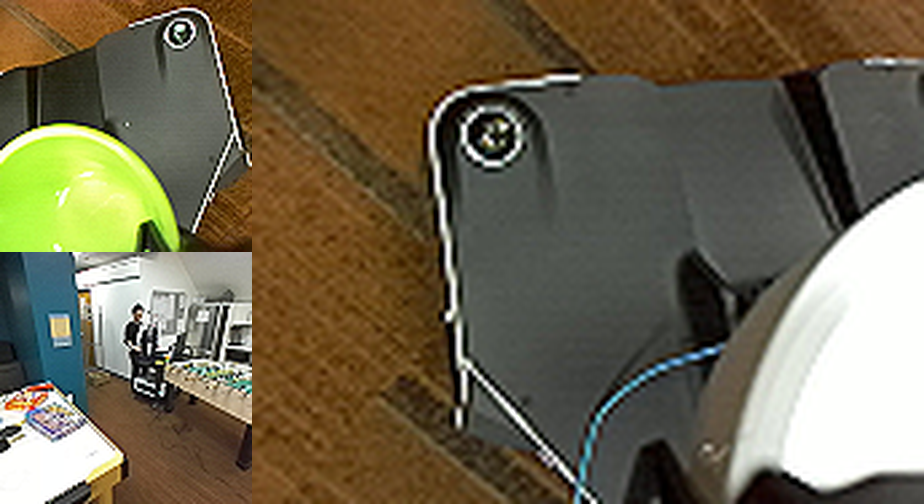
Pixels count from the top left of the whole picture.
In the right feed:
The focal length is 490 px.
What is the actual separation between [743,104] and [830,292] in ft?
1.557

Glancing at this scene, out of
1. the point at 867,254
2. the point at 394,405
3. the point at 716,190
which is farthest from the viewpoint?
the point at 394,405

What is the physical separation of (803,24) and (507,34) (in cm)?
52.9

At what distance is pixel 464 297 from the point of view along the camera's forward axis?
0.416 m

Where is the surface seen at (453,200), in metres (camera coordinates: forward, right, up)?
(0.429, -0.117, 0.044)

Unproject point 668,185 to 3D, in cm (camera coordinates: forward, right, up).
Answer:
(47.3, 7.9, 6.6)

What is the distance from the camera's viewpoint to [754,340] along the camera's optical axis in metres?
0.119

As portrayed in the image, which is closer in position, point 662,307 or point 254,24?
point 662,307

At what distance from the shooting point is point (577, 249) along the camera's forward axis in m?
0.442

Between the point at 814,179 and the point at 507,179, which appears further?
the point at 814,179

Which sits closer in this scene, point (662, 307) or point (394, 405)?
point (662, 307)

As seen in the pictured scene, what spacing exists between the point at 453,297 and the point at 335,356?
0.344 meters

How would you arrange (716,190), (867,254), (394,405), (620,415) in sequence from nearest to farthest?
(867,254) < (620,415) < (716,190) < (394,405)

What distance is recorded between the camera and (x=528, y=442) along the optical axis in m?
0.403

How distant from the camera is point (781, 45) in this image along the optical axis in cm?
84.8

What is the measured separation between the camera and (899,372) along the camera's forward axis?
0.432 ft

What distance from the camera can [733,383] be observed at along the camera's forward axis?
12.0cm

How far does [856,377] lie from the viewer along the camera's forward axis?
5.07 inches

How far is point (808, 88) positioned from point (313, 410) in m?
0.732

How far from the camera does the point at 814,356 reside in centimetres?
11.5

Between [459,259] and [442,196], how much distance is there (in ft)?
0.192

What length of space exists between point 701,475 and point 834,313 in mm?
51

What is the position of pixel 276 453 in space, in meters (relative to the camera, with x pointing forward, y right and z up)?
(0.642, -0.400, -0.260)
